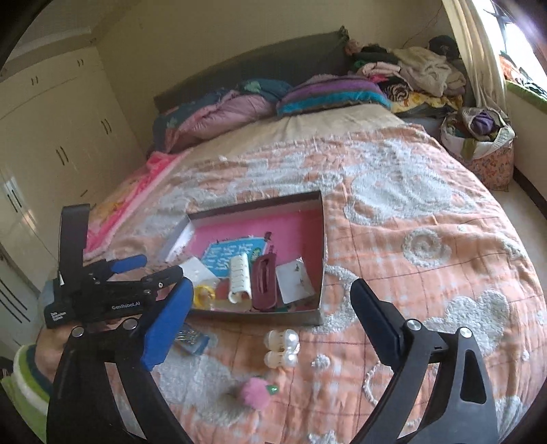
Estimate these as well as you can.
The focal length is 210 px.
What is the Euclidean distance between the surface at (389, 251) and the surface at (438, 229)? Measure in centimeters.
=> 8.7 cm.
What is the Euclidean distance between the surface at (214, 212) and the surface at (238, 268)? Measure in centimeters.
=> 19.9 cm.
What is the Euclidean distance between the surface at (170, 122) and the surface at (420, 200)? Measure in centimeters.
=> 146.0 cm.
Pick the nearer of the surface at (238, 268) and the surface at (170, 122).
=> The surface at (238, 268).
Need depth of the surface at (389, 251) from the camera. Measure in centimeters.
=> 25.3 cm.
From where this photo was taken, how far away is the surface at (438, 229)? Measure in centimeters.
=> 23.2 cm.
